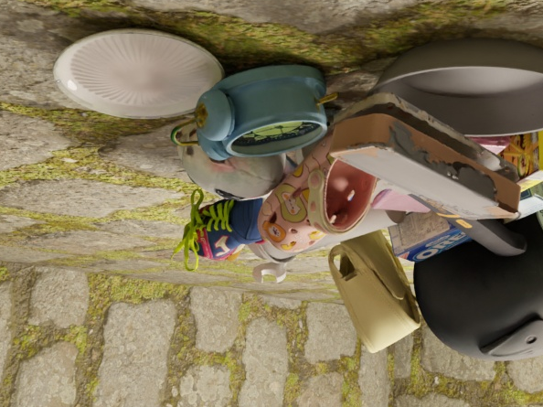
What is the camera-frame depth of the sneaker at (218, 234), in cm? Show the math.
Edges: (180, 242), (262, 242)
Actual size across the line of sight ≈ 10.7 cm
Size in pixels = 262 - 180 = 82 px
Focal length ≈ 840 px
Distance = focal length × actual size / size in pixels = 840 × 10.7 / 82 = 109.6 cm
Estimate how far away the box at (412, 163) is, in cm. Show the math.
Edges: (335, 118), (518, 209)
Actual size across the line of sight ≈ 19.8 cm
Size in pixels = √((518 - 335)² + (209 - 118)²) = 204 px
Distance = focal length × actual size / size in pixels = 840 × 19.8 / 204 = 81.5 cm
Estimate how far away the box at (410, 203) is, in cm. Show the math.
Edges: (374, 208), (507, 138)
Actual size across the line of sight ≈ 18.2 cm
Size in pixels = √((507 - 374)² + (208 - 138)²) = 150 px
Distance = focal length × actual size / size in pixels = 840 × 18.2 / 150 = 101.9 cm
